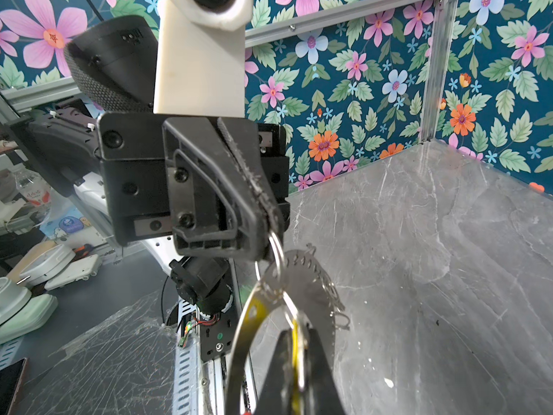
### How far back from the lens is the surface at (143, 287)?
about 59.8 centimetres

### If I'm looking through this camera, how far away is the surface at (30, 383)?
about 49.5 centimetres

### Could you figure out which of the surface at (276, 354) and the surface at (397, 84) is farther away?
the surface at (397, 84)

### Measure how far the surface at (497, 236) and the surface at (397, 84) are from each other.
about 48.6 centimetres

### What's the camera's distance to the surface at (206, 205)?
about 12.1 centimetres

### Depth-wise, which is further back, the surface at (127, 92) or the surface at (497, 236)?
the surface at (497, 236)

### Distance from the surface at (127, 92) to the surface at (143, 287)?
about 52.6 centimetres

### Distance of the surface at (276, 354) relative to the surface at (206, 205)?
about 6.9 centimetres

